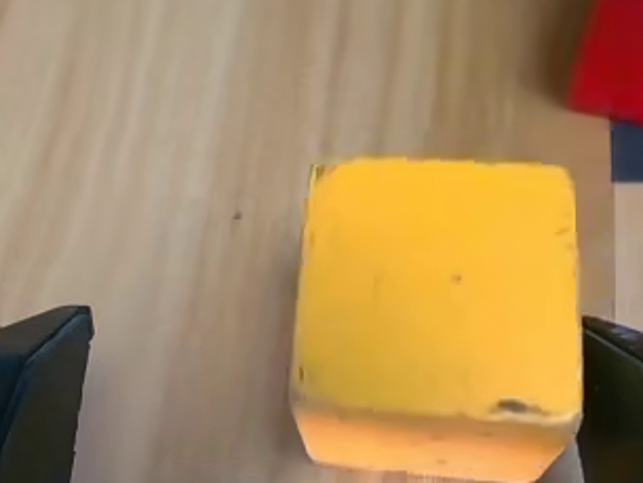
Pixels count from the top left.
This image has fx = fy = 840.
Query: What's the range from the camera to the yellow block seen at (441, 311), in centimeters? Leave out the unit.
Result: 11.6
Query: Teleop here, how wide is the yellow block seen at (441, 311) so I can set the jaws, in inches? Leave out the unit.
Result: 1.5
